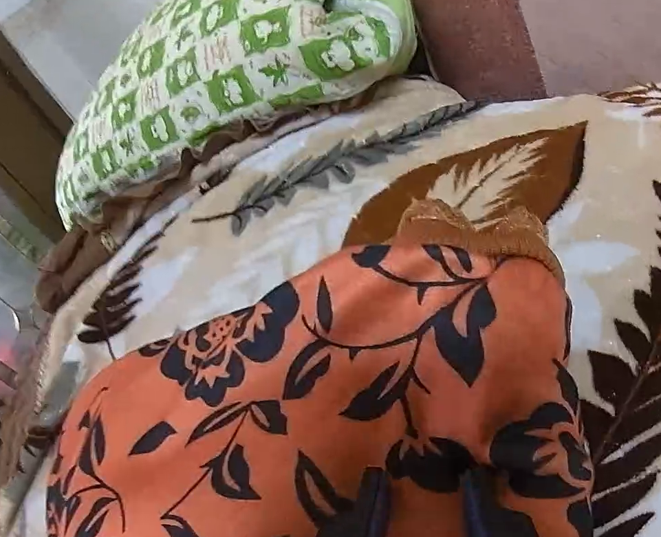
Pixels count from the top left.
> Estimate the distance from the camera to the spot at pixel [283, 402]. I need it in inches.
5.3 in
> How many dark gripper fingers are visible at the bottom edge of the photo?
Two gripper fingers.
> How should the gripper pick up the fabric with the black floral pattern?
Pinch a fold gently and lift slowly.
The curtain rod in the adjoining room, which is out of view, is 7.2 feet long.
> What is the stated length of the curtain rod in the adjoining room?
The curtain rod is stated to be 7.2 feet long.
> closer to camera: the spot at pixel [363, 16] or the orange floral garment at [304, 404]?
the orange floral garment at [304, 404]
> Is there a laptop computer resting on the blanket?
No, there is no laptop computer on the blanket.
